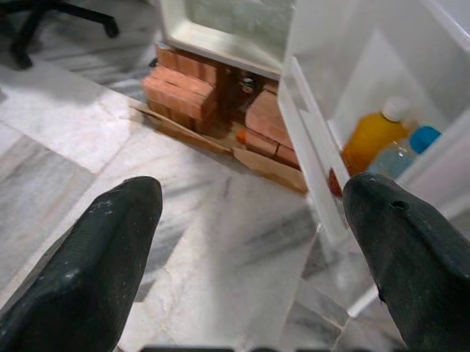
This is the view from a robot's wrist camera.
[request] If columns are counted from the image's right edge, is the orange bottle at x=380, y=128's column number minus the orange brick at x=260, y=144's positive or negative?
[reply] negative
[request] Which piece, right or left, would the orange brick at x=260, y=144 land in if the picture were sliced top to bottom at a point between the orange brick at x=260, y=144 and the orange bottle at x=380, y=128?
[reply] left
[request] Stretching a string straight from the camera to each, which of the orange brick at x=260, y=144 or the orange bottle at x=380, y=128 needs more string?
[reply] the orange brick
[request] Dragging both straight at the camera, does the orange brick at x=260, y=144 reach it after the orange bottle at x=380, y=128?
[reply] yes
